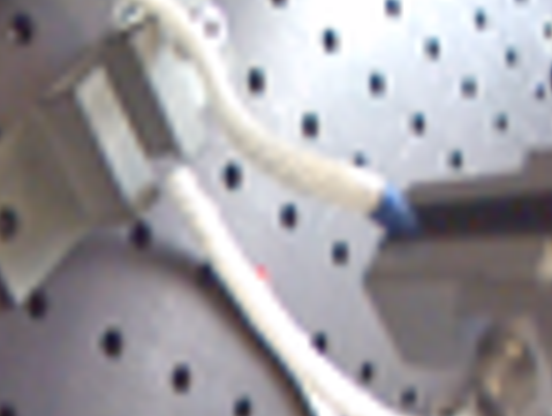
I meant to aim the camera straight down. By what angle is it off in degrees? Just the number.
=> 39
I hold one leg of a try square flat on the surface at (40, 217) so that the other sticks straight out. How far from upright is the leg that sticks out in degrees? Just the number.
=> 2
